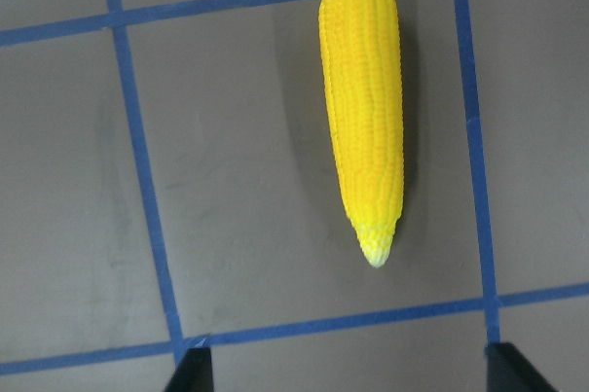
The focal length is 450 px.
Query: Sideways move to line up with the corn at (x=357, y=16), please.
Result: 0.013 m to the right
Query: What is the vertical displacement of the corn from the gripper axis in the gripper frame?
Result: 0.149 m up
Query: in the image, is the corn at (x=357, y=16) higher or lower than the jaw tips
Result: higher
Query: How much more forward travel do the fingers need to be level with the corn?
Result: 0.117 m
